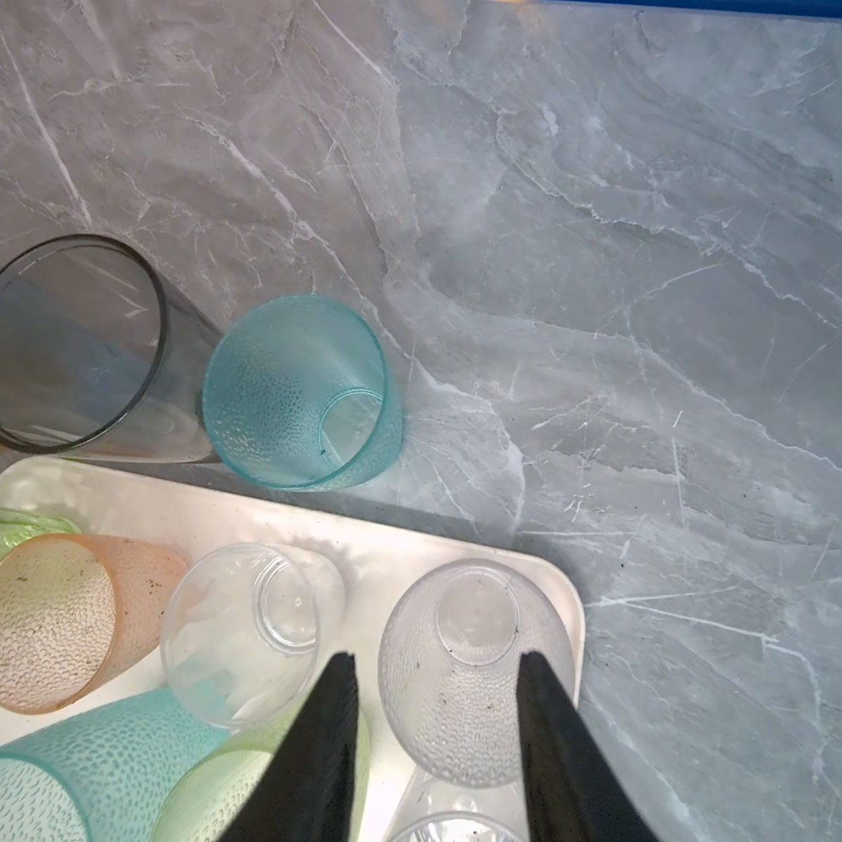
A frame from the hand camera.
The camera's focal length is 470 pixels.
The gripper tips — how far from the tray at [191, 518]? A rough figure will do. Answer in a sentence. From the end effector fingertips to the tray it is 26 cm.
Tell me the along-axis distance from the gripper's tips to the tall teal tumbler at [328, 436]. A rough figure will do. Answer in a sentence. In the pointing direction, the distance still to close between the jaws and the tall teal tumbler at [328, 436] is 21 cm.
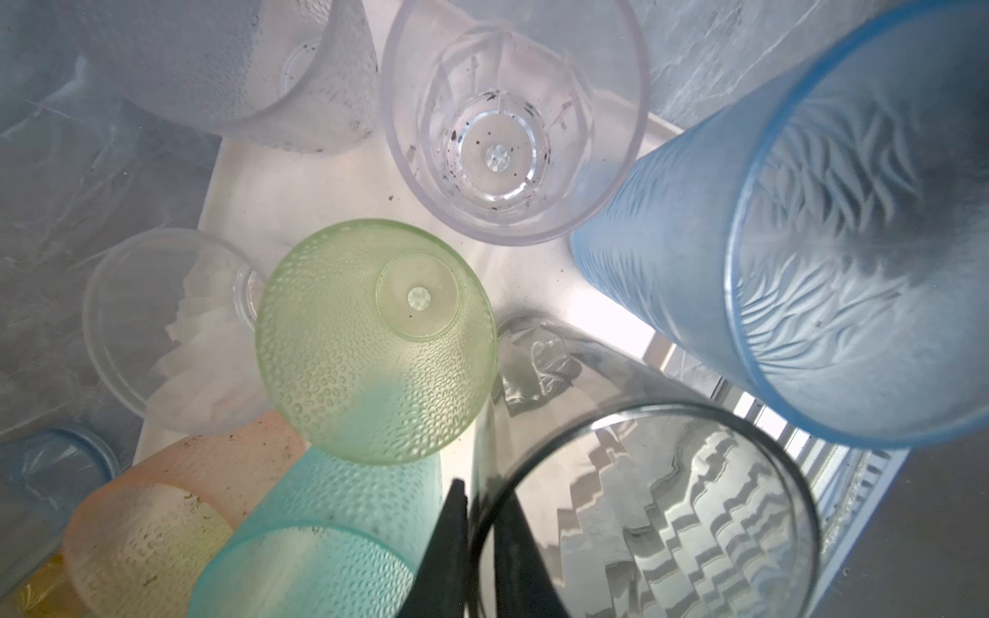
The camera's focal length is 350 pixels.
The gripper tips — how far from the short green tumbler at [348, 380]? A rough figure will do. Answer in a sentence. From the end effector fingertips to the short green tumbler at [348, 380] it is 5 cm.
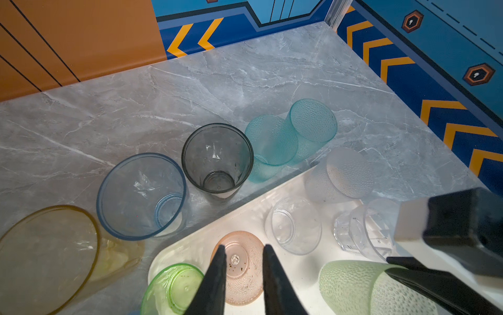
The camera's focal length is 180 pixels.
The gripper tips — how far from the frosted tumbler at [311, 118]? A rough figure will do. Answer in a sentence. From the end effector fingertips to the frosted tumbler at [311, 118] it is 24 cm.
